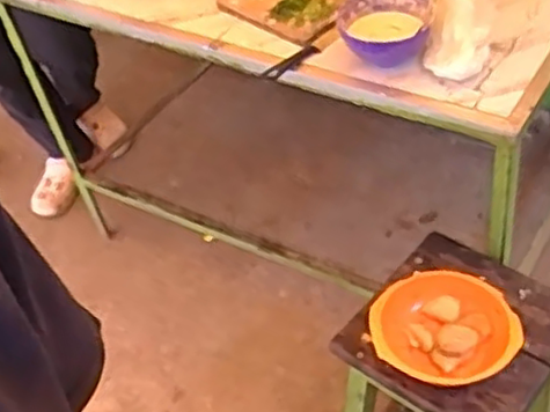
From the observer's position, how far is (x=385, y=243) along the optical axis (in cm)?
202.5

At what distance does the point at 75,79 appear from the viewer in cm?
201.1

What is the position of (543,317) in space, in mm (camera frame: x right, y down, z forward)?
(414, 172, 1167)

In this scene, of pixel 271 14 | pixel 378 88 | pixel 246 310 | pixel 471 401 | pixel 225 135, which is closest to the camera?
pixel 471 401

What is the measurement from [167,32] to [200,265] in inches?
30.50

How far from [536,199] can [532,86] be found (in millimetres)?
884

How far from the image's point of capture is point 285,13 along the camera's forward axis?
132.9 centimetres

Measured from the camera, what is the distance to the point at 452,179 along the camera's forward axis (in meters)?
2.019

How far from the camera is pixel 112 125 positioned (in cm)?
227.9

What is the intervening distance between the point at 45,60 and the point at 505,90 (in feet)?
4.033

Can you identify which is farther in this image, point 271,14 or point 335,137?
point 335,137

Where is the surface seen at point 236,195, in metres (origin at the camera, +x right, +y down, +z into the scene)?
(-0.099, -0.030, 2.131)

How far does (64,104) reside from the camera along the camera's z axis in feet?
6.790

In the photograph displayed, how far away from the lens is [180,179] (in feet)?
7.349

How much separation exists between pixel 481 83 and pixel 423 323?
373mm

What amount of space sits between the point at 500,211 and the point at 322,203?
87.3 centimetres

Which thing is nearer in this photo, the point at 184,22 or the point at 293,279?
the point at 184,22

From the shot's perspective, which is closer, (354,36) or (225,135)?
(354,36)

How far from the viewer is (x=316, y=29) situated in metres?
1.270

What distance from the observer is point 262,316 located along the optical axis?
179.7cm

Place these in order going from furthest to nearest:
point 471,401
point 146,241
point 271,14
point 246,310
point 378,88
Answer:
point 146,241, point 246,310, point 271,14, point 378,88, point 471,401

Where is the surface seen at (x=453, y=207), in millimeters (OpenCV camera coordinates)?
(468, 4, 1999)

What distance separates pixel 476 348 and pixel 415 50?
0.452m
